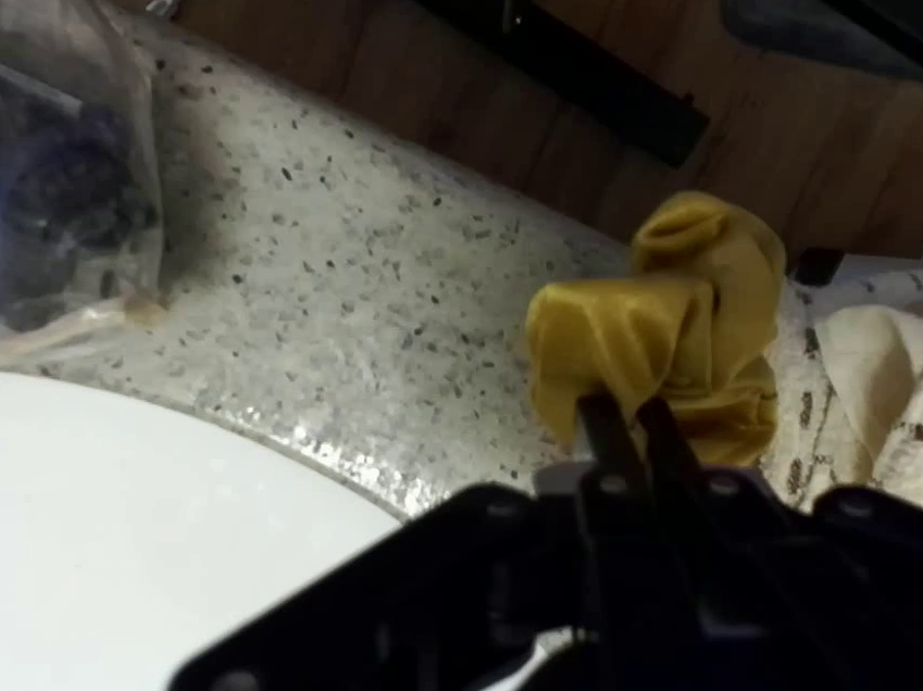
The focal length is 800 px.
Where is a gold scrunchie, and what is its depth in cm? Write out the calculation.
Position in the image: (675, 328)
Edges: (525, 320), (776, 333)
Size in the image = sqrt((776 - 525)**2 + (333 - 320)**2) = 251 px
Physical size ~ 5.2 cm
Depth = focal length * physical size / size in the image = 800 * 5.2 / 251 = 16.6 cm
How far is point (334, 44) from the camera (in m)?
1.025
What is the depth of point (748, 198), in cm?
103.8
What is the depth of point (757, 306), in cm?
16.4
